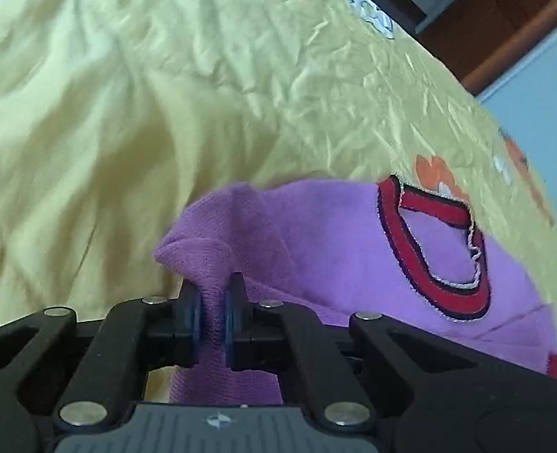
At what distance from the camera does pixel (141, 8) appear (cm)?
24.3 cm.
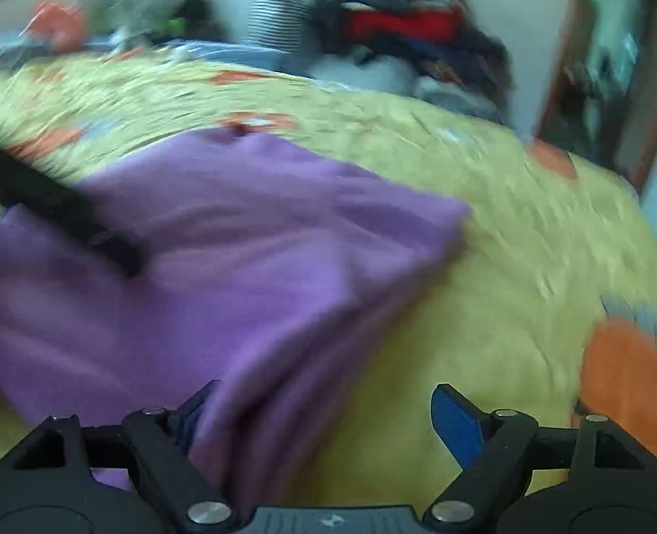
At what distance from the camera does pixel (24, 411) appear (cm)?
12.6 cm.
